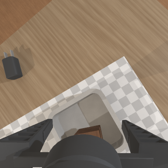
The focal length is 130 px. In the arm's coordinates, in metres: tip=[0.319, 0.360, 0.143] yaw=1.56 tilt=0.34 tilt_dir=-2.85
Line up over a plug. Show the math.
Plug: at (11, 66)
Spot straight below the gripper: (92, 117)
Offset right in the image ≈ -0.142 m
Offset up in the image ≈ 0.084 m
Image right, in the arm's axes = (cos(yaw), sin(yaw)) = (cos(1.56), sin(1.56)) = (0.011, 1.000)
Image up, in the arm's axes = (-sin(yaw), cos(yaw)) = (-1.000, 0.011)
Move = offset right × image right + offset up × image up = -0.142 × (0.011, 1.000) + 0.084 × (-1.000, 0.011) = (-0.086, -0.141) m
Goal = tip + move = (0.319, 0.360) + (-0.086, -0.141) = (0.233, 0.219) m
Length of the move = √((-0.086)² + (-0.141)²) = 0.165 m
Lined up already (within 0.02 m)? 0.165 ≥ 0.02, so no
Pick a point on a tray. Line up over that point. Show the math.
Tray: at (88, 118)
Spot straight below the gripper: (92, 117)
Offset right in the image ≈ -0.007 m
Offset up in the image ≈ -0.002 m
Image right, in the arm's axes = (cos(yaw), sin(yaw)) = (cos(1.56), sin(1.56)) = (0.011, 1.000)
Image up, in the arm's axes = (-sin(yaw), cos(yaw)) = (-1.000, 0.011)
Move = offset right × image right + offset up × image up = -0.007 × (0.011, 1.000) + (-0.002) × (-1.000, 0.011) = (0.002, -0.007) m
Goal = tip + move = (0.319, 0.360) + (0.002, -0.007) = (0.321, 0.353) m
Length of the move = √(0.002² + (-0.007)²) = 0.007 m
Lined up already (within 0.02 m)? 0.007 < 0.02, so yes
